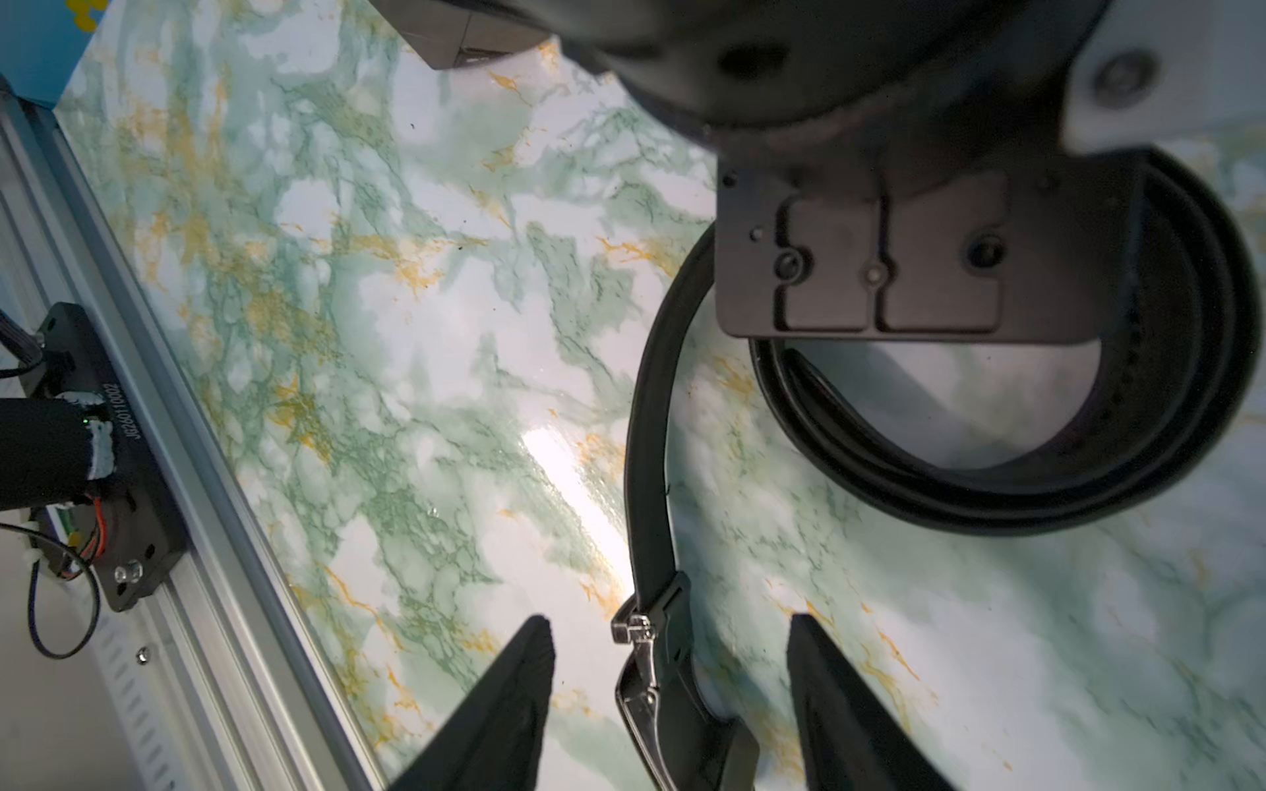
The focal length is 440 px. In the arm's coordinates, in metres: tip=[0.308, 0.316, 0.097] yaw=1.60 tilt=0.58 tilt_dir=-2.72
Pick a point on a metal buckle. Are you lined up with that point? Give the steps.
Metal buckle: at (642, 685)
Going straight down, the gripper lands at: (708, 539)
Gap right in the image ~ -0.018 m
Gap up in the image ~ -0.039 m
Image right, in the arm's axes = (cos(yaw), sin(yaw)) = (cos(1.60), sin(1.60)) = (-0.029, 1.000)
Image up, in the arm's axes = (-sin(yaw), cos(yaw)) = (-1.000, -0.029)
Move = gap right * image right + gap up * image up = -0.018 * (-0.029, 1.000) + (-0.039) * (-1.000, -0.029) = (0.040, -0.017) m
Goal = tip + move = (0.308, 0.316) + (0.040, -0.017) = (0.348, 0.299) m
Distance to move = sqrt(0.040**2 + (-0.017)**2) = 0.043 m
Lined up (within 0.02 m)? 0.043 >= 0.02, so no
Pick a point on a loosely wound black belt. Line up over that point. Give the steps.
Loosely wound black belt: at (994, 494)
Going straight down, the gripper lands at: (708, 539)
Gap right in the image ~ 0.084 m
Gap up in the image ~ 0.025 m
Image right, in the arm's axes = (cos(yaw), sin(yaw)) = (cos(1.60), sin(1.60)) = (-0.029, 1.000)
Image up, in the arm's axes = (-sin(yaw), cos(yaw)) = (-1.000, -0.029)
Move = gap right * image right + gap up * image up = 0.084 * (-0.029, 1.000) + 0.025 * (-1.000, -0.029) = (-0.027, 0.083) m
Goal = tip + move = (0.308, 0.316) + (-0.027, 0.083) = (0.281, 0.399) m
Distance to move = sqrt((-0.027)**2 + 0.083**2) = 0.087 m
Lined up before the move (within 0.02 m)? 0.087 >= 0.02, so no
